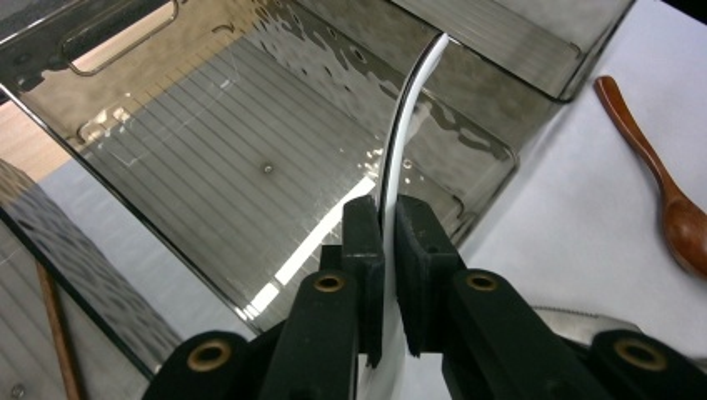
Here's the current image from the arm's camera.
Q: Depth to the spot at (334, 207), please. A rough figure will do.
A: 254 millimeters from the camera.
Q: Give me the range from the camera to the spot at (102, 219). A rough figure will do.
A: About 240 millimeters from the camera.
Q: From the spot at (294, 129), how far is the spot at (92, 17)? A rough figure will do.
A: It comes to 145 millimeters.
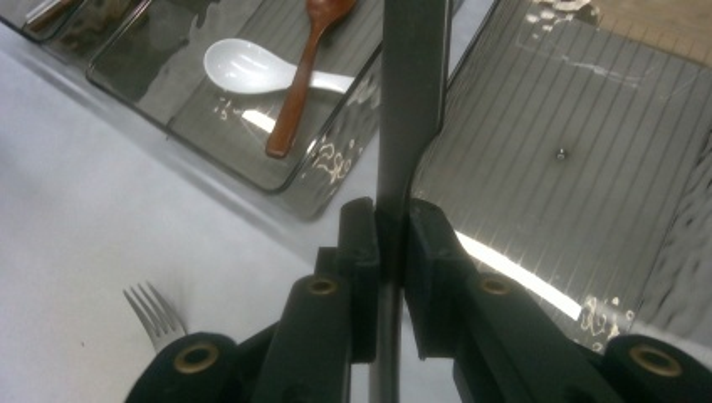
Q: Depth to the spot at (52, 368), please. A rough figure will do.
A: 252 millimeters from the camera.
Q: Give me the range from the camera to the knife @ (410, 83). A rough figure will do.
A: About 75 millimeters from the camera.
Q: From the knife @ (410, 83), how far is the spot at (74, 27)? A rough figure will do.
A: It comes to 389 millimeters.
